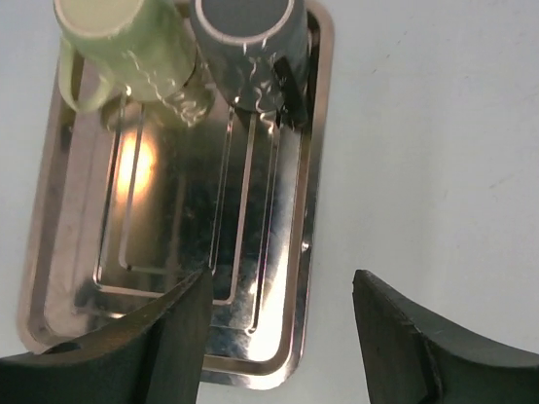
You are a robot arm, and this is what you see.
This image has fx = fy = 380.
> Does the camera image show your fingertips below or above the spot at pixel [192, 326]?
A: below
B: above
B
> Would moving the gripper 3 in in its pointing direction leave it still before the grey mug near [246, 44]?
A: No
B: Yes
B
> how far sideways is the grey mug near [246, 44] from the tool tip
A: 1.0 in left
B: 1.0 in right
A
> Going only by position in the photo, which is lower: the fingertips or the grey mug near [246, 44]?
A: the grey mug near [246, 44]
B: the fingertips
B
